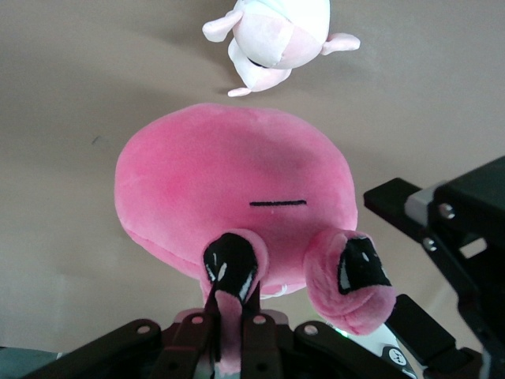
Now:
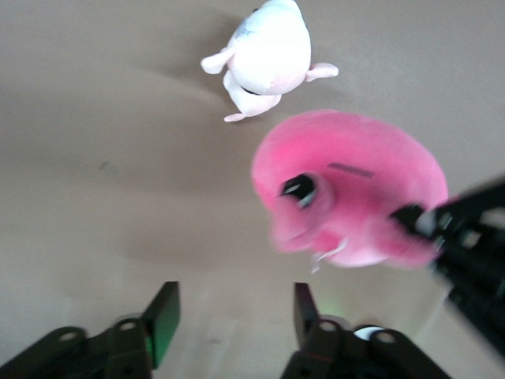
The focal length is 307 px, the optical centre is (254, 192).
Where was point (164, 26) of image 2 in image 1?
out of view
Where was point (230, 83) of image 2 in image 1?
[236, 53]
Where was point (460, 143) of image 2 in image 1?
[483, 128]
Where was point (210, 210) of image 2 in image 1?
hidden
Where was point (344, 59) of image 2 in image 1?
[364, 29]
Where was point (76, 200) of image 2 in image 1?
[67, 175]
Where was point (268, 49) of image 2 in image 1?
[281, 14]
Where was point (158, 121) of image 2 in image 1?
[155, 93]
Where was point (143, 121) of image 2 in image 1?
[138, 93]
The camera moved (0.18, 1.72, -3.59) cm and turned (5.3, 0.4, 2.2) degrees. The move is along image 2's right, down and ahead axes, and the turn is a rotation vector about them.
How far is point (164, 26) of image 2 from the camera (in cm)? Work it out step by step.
In image 1: out of view, so can't triangulate
Depth by eye ≈ 45.7 cm
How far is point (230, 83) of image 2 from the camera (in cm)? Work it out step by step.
In image 1: (236, 53)
Lens distortion: small
Corrected for the turn = (236, 53) rotated by (-5.3, -0.4, -2.2) degrees = (230, 87)
Parallax in y = 87 - 83 = 4 px, too small to triangulate
Depth by eye ≈ 46.7 cm
